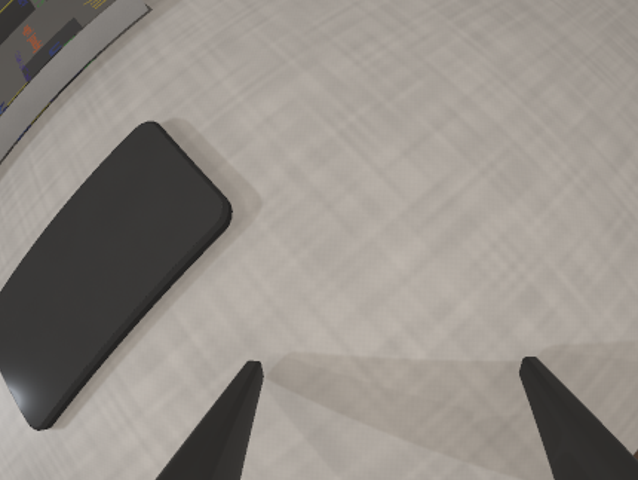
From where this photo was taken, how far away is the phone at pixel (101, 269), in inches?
5.9 in
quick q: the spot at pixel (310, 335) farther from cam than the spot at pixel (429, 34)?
no
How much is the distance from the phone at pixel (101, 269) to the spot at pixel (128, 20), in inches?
5.9 in
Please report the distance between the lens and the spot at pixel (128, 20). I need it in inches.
7.6 in
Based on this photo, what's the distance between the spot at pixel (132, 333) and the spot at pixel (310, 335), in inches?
3.0 in
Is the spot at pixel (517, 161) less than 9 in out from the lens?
yes
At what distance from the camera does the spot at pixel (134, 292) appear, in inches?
5.7 in
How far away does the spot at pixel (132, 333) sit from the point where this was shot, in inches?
5.9 in
